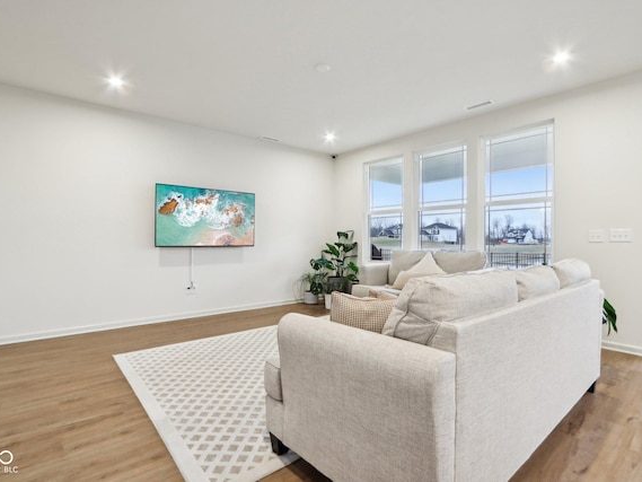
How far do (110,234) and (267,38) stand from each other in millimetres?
2899

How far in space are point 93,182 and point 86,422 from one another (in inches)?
114

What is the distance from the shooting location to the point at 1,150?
355 cm

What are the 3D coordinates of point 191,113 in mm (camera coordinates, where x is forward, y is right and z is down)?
(4295, -1574, -1550)

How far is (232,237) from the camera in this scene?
4996 mm

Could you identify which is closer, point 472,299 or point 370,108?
point 472,299

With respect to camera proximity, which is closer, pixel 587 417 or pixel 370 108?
pixel 587 417

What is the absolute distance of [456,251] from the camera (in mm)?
4628

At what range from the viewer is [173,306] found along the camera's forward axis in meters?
4.58

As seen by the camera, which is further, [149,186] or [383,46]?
[149,186]

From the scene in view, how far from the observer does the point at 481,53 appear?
2865 millimetres

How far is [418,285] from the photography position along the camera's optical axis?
50.9 inches

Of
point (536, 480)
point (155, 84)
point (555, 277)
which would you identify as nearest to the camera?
point (536, 480)

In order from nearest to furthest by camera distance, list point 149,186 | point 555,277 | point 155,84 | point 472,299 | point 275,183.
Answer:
point 472,299 → point 555,277 → point 155,84 → point 149,186 → point 275,183

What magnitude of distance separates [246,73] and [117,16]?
1096 millimetres

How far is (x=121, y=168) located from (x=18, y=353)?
7.07 ft

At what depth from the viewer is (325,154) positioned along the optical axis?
619cm

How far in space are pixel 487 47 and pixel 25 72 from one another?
410 centimetres

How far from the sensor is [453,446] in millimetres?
1083

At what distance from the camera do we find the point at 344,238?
6.06 m

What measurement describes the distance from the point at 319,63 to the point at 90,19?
1.71 metres

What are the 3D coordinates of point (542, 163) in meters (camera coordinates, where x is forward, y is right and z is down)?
(3.90, 2.49, -0.88)

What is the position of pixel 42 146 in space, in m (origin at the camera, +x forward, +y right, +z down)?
(3.75, -2.93, -1.00)
